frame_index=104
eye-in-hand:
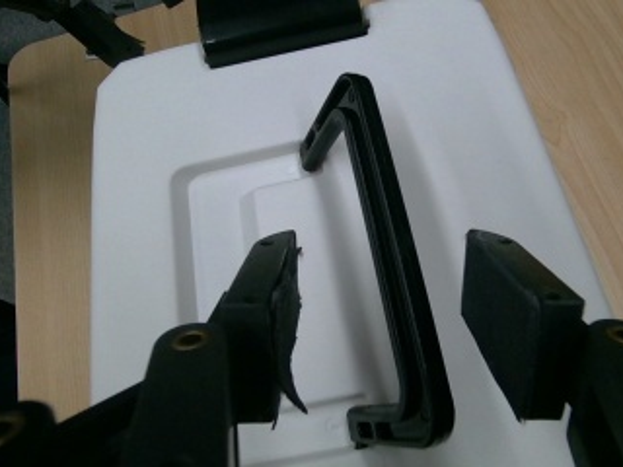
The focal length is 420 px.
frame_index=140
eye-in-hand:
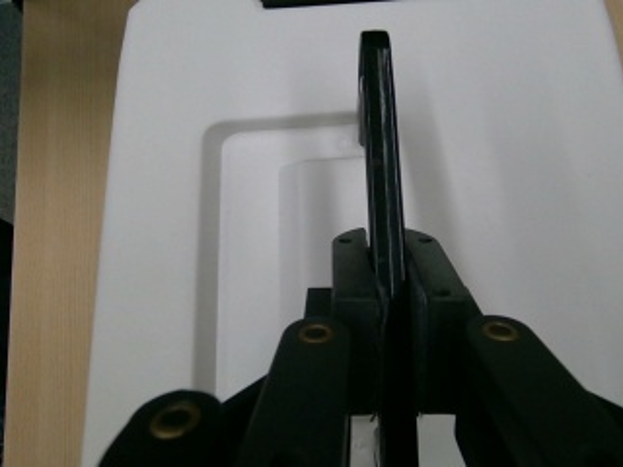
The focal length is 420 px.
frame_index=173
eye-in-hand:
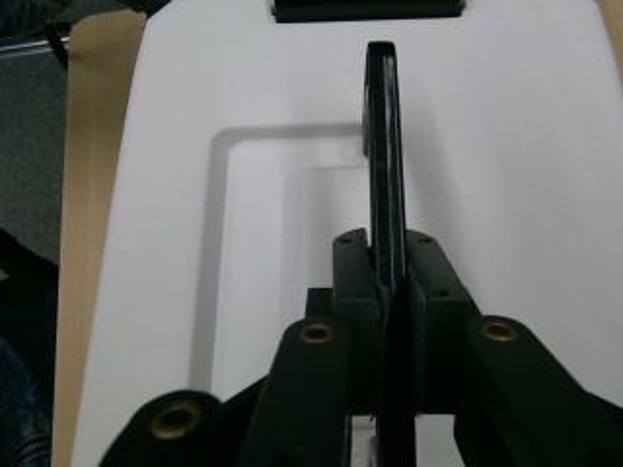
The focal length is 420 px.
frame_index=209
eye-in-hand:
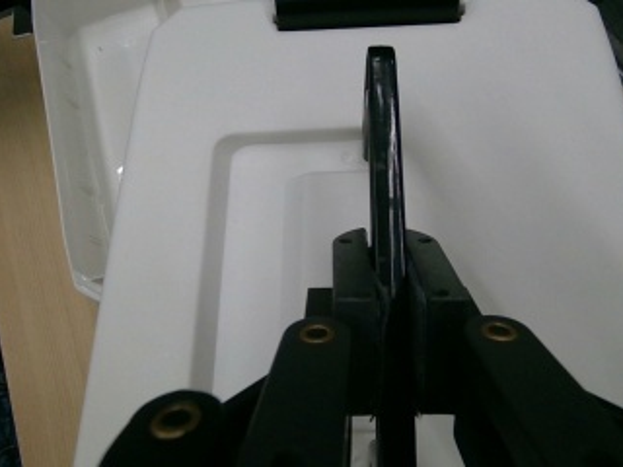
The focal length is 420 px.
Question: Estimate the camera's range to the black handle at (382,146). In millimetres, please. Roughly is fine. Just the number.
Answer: 94

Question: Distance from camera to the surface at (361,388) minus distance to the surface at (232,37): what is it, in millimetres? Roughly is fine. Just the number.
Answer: -125

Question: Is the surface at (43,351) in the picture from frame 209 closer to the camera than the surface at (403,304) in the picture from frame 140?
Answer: No

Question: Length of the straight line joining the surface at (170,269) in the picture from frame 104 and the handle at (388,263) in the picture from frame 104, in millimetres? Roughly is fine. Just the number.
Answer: 97

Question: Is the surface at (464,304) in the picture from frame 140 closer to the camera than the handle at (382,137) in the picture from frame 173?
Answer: Yes

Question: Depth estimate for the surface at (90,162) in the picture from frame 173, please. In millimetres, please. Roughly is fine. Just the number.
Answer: 394

